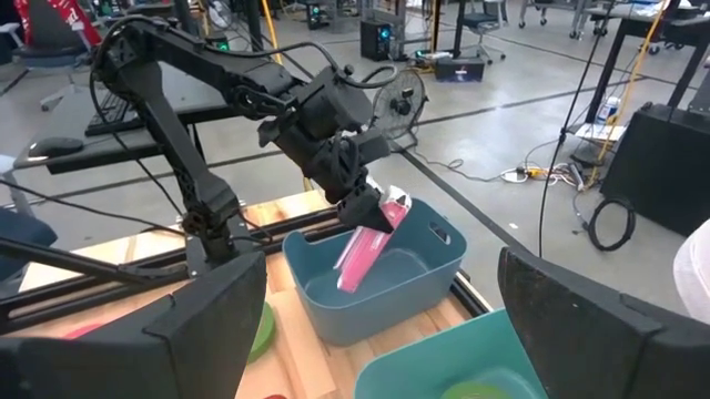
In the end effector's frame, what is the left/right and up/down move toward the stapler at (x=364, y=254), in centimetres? 0.7 to the right, 19.9 down
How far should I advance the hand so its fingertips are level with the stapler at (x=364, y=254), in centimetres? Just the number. 36.6
